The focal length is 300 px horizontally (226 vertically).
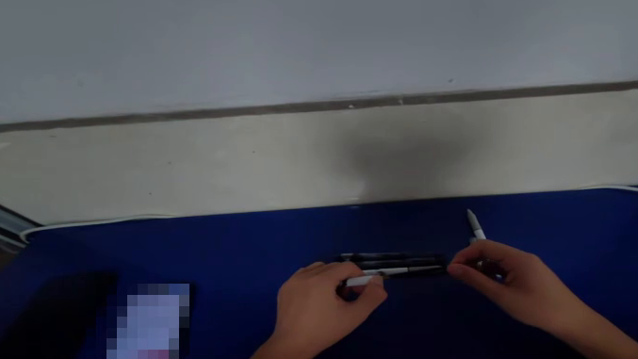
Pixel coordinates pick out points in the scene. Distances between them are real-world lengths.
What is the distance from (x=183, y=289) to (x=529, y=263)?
0.396 metres

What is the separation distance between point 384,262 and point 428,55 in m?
0.305

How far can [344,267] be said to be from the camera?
0.269 m

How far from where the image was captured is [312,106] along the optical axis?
0.368 m

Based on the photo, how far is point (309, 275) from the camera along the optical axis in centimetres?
25.9

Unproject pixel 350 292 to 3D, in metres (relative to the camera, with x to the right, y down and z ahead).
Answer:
(0.029, 0.147, 0.274)

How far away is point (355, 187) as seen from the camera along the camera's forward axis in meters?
0.410

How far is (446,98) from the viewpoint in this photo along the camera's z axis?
1.127 ft

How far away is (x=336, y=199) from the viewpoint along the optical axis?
0.422 meters

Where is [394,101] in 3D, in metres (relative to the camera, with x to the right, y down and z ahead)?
(0.086, -0.111, 0.356)

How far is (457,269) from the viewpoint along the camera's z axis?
0.790ft

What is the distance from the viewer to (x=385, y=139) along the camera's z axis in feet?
1.225

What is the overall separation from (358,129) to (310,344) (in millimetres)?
304

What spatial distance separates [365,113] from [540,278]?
289 millimetres

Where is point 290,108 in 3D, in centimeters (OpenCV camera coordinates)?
(-2.5, -9.6, 37.2)

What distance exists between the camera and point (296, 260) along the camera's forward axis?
1.228 feet
